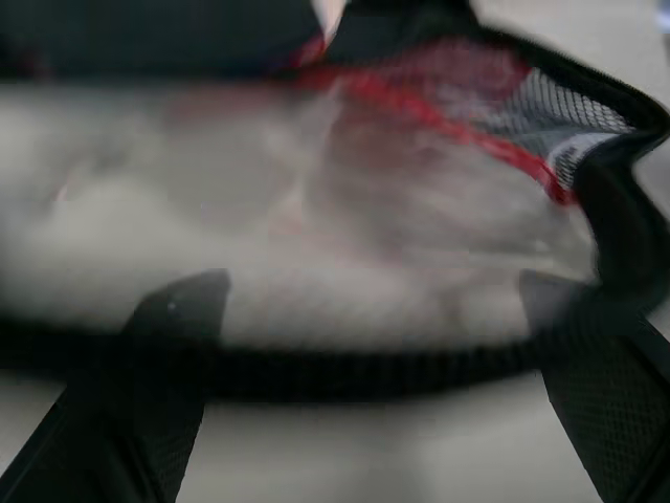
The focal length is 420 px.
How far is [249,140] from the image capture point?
176 millimetres

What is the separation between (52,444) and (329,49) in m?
0.20

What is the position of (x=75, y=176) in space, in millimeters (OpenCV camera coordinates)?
(-98, -30, 156)

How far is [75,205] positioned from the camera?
15.0 cm

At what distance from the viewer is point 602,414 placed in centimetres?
6.9

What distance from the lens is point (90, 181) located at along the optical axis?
0.513 ft

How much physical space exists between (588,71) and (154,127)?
18.7 centimetres

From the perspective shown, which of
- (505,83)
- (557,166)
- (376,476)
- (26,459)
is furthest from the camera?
(505,83)

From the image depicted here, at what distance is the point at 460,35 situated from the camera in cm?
20.3

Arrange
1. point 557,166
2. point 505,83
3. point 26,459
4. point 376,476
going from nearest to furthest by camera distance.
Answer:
point 26,459 < point 376,476 < point 557,166 < point 505,83

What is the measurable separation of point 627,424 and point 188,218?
0.461ft

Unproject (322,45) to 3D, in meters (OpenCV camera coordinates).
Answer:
(-0.005, -0.101, 0.198)

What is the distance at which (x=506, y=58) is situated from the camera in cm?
19.4

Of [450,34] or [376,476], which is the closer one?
[376,476]

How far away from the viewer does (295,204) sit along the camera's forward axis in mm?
164

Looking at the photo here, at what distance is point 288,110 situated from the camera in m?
0.19

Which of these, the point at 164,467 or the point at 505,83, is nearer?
the point at 164,467

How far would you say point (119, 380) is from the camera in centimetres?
6.0

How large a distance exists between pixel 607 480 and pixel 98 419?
0.260 ft

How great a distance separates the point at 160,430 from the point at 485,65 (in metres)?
0.20

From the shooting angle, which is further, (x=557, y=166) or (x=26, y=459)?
(x=557, y=166)

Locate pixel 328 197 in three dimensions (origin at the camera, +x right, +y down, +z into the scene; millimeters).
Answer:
(-2, -23, 167)
